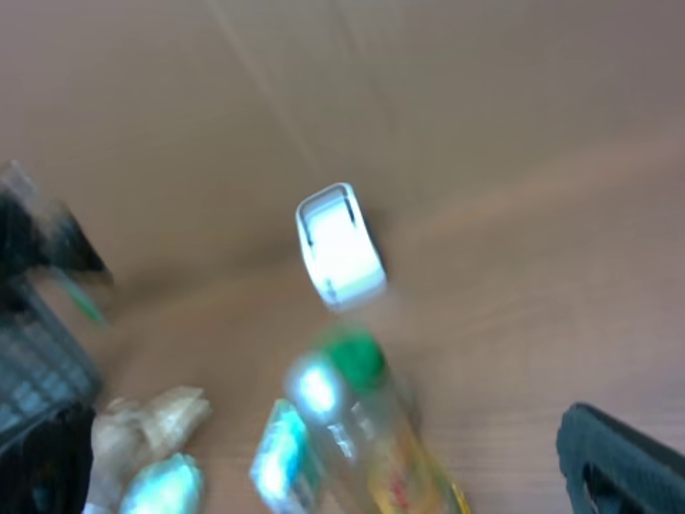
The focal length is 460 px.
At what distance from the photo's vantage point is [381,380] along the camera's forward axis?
358mm

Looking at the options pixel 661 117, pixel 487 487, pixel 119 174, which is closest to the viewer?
pixel 487 487

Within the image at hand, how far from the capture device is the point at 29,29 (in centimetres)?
66.6

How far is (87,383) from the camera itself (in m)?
0.695

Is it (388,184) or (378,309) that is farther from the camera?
(388,184)

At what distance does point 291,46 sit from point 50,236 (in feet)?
1.192

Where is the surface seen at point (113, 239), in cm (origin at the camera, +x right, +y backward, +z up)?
(-44.6, -89.3, 3.5)

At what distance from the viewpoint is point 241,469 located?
0.457 meters

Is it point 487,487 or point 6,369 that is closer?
point 487,487

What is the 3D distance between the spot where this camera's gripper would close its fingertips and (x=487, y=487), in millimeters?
280

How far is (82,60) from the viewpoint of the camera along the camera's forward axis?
67.4cm

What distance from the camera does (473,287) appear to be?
0.502 meters

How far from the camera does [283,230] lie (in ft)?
2.528

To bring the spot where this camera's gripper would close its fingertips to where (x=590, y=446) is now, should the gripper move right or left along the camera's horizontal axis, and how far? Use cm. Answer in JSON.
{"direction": "right", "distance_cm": 4.6}

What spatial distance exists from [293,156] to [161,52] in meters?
0.228

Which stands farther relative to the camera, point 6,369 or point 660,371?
point 6,369

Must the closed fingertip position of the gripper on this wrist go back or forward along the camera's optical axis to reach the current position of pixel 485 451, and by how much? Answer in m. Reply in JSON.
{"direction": "forward", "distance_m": 0.250}

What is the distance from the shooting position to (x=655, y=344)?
34.4 cm

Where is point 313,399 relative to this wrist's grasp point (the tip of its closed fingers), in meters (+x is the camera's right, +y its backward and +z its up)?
(-0.014, -0.138, -0.037)

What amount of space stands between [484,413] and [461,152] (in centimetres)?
35.9

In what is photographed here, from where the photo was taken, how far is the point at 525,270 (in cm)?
48.0

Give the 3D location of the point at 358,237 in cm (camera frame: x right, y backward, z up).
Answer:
(2.0, -58.1, 2.4)

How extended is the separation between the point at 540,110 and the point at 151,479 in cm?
60.2

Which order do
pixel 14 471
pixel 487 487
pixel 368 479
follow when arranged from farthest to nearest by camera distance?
pixel 487 487
pixel 368 479
pixel 14 471

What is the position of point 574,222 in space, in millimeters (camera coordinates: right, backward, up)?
(251, -501, 38)

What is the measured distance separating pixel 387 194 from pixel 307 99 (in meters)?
0.176

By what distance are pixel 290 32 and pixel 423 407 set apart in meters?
0.466
